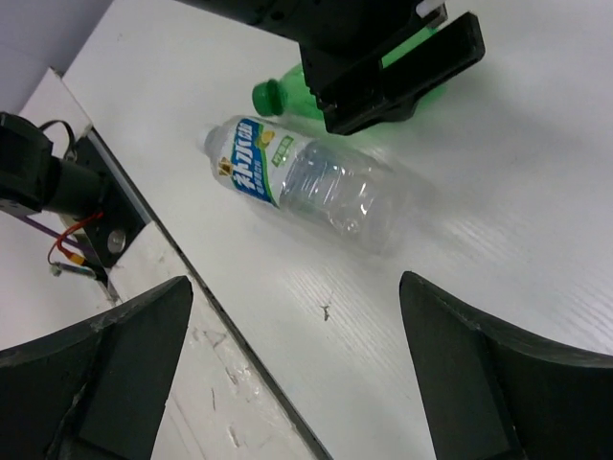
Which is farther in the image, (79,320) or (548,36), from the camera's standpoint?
(79,320)

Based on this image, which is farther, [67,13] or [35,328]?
[67,13]

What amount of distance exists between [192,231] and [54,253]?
0.244 metres

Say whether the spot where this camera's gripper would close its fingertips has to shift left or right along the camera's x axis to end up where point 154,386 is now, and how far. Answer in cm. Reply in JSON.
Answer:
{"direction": "left", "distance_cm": 4.1}

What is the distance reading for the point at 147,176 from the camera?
0.439 meters

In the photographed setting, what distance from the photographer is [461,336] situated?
8.9 centimetres

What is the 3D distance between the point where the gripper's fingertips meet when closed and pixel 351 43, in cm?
12.8

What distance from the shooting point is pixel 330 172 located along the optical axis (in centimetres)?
25.9

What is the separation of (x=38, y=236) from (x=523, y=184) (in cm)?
58.6

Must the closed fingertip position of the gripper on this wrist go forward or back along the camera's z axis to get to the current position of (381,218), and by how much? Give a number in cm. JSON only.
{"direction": "forward", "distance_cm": 11.8}

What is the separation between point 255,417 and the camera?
12.15 inches

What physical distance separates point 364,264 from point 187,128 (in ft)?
0.862

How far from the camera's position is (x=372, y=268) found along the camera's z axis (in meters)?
0.291

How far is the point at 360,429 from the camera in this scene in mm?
270

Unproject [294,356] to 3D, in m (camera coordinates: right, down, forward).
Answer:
(-0.011, 0.100, 0.306)

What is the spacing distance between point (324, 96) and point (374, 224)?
9.0 centimetres

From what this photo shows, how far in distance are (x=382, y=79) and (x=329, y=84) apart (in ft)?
0.099

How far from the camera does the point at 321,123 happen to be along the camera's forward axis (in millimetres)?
340

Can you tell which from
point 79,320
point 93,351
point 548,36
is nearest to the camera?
point 93,351

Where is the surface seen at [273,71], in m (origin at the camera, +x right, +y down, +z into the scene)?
(-0.035, -0.164, 0.383)

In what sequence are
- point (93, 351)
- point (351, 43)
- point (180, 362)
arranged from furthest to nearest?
1. point (180, 362)
2. point (351, 43)
3. point (93, 351)

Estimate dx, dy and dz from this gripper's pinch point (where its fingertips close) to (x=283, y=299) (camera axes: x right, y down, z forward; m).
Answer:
(-0.015, 0.037, 0.172)

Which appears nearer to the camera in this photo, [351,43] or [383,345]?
[351,43]

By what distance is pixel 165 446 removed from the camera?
0.347 m

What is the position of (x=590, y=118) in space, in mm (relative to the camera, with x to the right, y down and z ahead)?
(185, -75, 245)

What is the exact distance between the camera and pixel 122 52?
1.710 ft

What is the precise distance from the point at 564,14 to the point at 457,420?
302 millimetres
